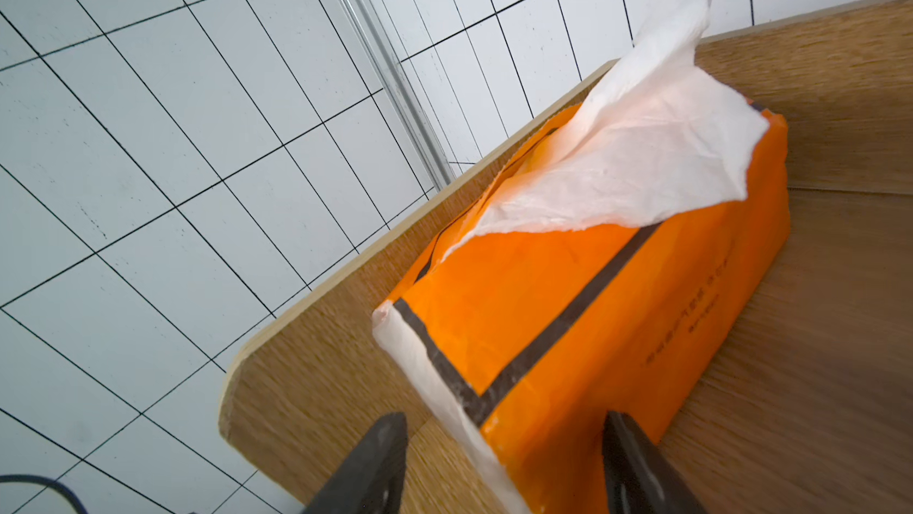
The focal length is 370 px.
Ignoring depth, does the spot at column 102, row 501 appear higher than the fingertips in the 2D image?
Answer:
No.
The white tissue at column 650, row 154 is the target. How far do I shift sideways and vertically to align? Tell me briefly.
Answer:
4.3 centimeters to the right and 5.6 centimeters up.
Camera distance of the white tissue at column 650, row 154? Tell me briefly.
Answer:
Somewhere near 11.2 centimeters.
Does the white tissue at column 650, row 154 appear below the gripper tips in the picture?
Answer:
No.
